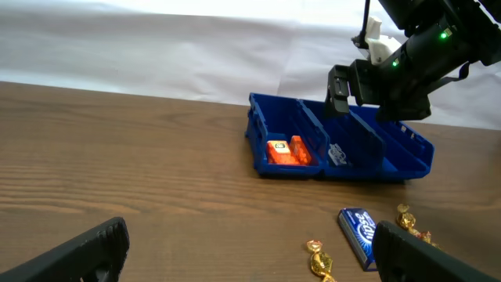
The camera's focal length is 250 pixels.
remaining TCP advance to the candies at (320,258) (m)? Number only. 0.127
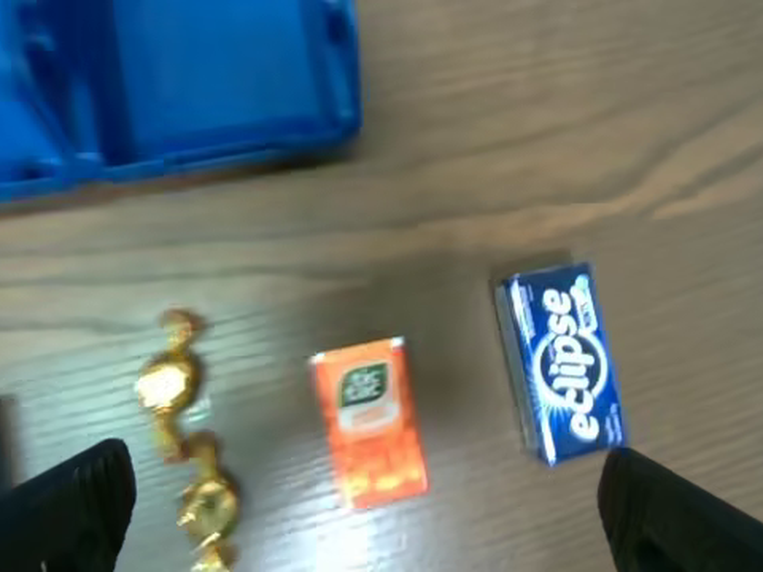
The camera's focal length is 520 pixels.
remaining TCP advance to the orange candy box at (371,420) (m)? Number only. 0.089
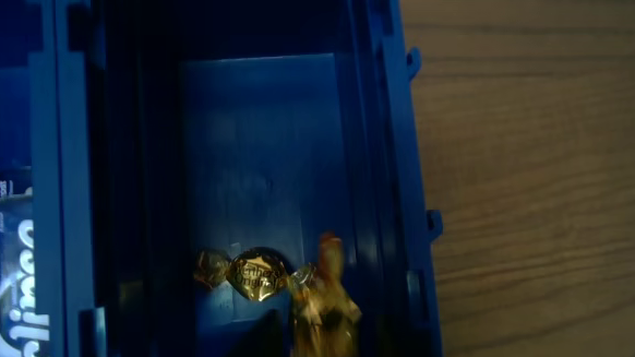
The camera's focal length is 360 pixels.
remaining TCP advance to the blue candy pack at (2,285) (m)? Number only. 0.018
